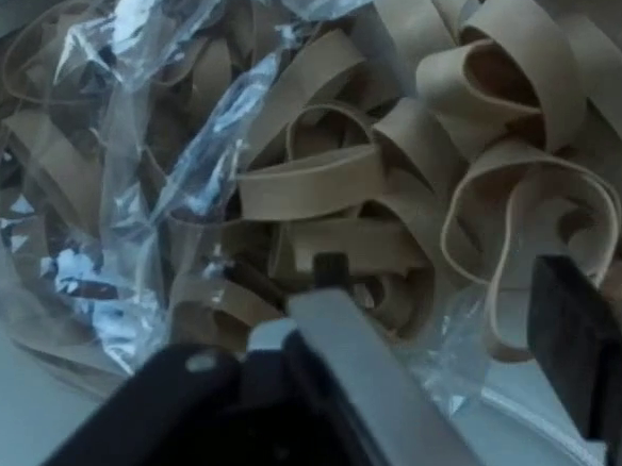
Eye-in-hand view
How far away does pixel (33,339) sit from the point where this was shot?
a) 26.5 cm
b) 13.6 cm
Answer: a) 26.5 cm
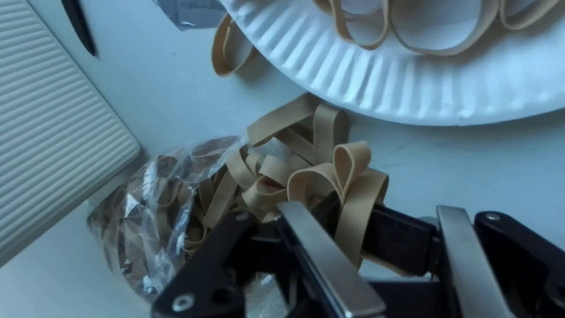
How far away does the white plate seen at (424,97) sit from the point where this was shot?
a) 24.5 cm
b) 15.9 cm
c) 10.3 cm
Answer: b) 15.9 cm
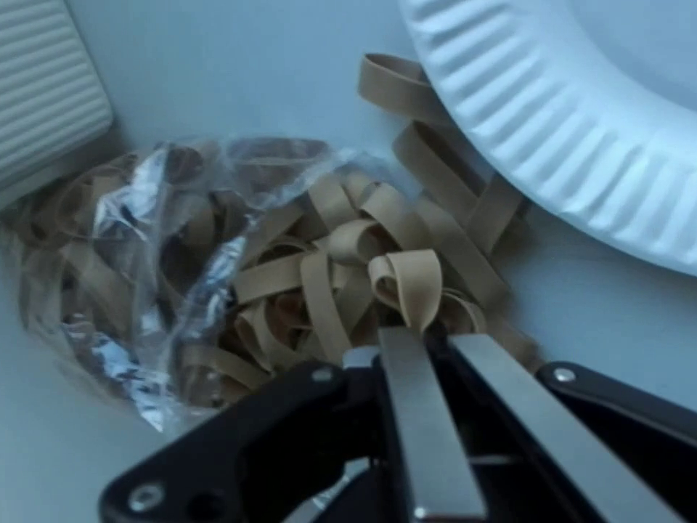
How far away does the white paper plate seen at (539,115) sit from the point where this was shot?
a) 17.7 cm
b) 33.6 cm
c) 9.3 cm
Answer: a) 17.7 cm
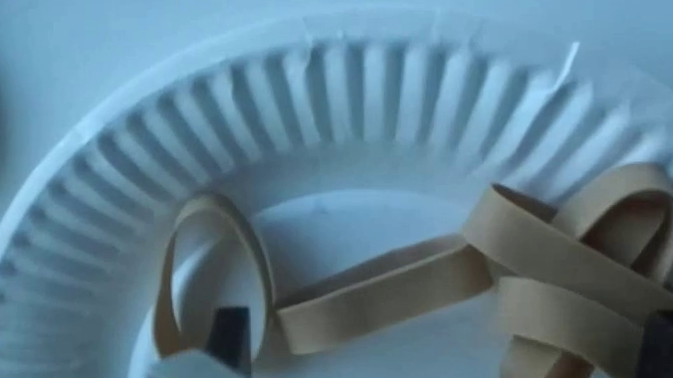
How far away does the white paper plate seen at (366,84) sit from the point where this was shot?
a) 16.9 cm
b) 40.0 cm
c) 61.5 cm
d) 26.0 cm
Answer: a) 16.9 cm
